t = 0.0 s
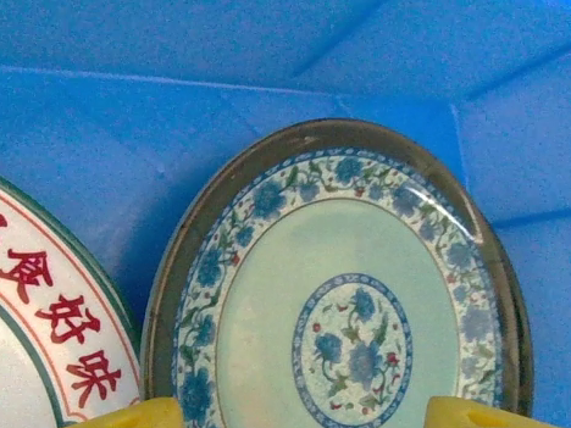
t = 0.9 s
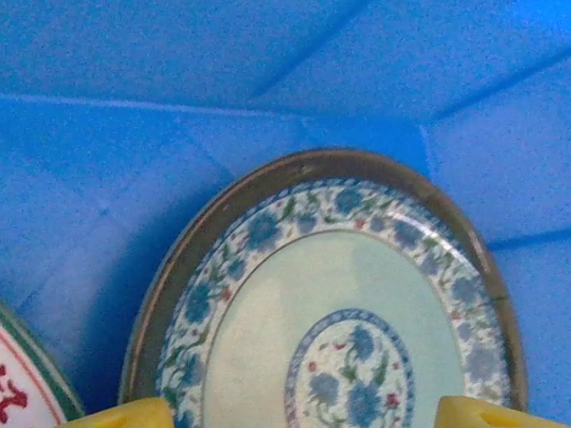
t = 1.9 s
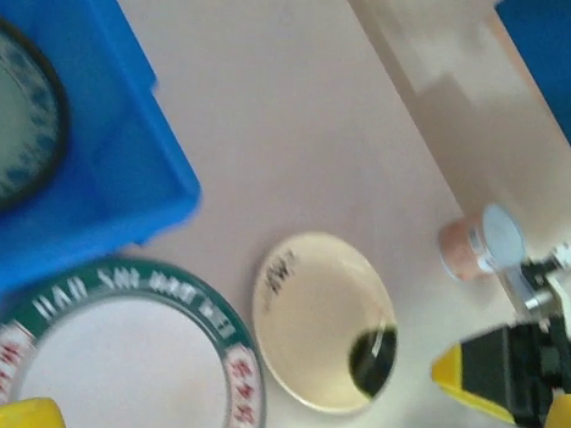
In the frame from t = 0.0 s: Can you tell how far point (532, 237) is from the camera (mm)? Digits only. 193
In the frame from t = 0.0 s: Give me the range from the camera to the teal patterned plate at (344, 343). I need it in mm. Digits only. 160
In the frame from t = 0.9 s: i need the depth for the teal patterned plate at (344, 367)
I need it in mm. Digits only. 150
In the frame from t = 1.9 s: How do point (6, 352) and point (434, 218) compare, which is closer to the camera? point (6, 352)
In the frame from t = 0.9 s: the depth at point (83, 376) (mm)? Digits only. 118
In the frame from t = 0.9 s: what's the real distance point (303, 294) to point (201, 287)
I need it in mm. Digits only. 34
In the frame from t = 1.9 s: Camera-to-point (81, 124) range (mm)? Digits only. 324
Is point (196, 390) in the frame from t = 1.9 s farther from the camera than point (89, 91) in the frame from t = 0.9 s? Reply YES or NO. YES
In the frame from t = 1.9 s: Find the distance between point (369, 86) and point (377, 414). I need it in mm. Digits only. 378
